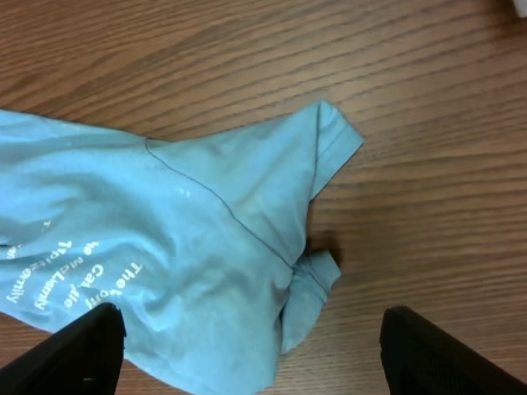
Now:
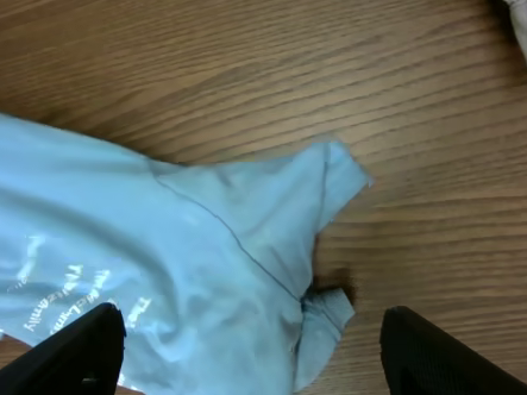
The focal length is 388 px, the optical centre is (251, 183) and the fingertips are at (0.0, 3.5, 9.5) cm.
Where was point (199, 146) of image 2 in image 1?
[180, 110]
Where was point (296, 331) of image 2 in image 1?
[284, 295]
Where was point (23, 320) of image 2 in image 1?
[5, 292]
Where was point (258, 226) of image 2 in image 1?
[250, 194]
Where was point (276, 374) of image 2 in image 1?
[264, 341]
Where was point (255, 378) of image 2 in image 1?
[242, 347]
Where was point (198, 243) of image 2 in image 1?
[189, 215]
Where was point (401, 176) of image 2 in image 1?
[387, 135]
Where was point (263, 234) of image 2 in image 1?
[255, 202]
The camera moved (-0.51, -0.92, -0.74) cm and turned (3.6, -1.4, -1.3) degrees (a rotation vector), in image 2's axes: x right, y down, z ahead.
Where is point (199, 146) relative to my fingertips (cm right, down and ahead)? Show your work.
In image 1: (180, 110)
Lens distortion: small, but the point shifts too little to triangulate reliably
Estimated depth: about 30.1 cm
Right of the camera = (x - centre x) * depth / focal length = (199 - 251) * 30.1 / 388 = -4.0 cm
Down from the camera = (y - centre y) * depth / focal length = (146 - 183) * 30.1 / 388 = -2.9 cm
From the fingertips = (right, down, depth) - fingertips = (-4.0, -2.9, 30.1) - (0.0, 3.5, 9.5) = (-4.0, -6.4, 20.6) cm
Would the fingertips close on that exact spot? no
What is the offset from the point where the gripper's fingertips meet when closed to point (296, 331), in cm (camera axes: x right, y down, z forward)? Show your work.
In image 1: (284, 295)
Lens distortion: small
Corrected for the turn = (284, 295) rotated by (-3.6, 1.4, 1.3) degrees = (291, 323)
Shift in y = 323 - 331 = -8 px, too small to triangulate
Estimated depth: about 26.0 cm
Right of the camera = (x - centre x) * depth / focal length = (296 - 251) * 26.0 / 388 = 3.0 cm
Down from the camera = (y - centre y) * depth / focal length = (331 - 183) * 26.0 / 388 = 9.9 cm
From the fingertips = (right, down, depth) - fingertips = (3.0, 9.9, 26.0) - (0.0, 3.5, 9.5) = (3.0, 6.4, 16.5) cm
Would the fingertips close on that exact spot? no
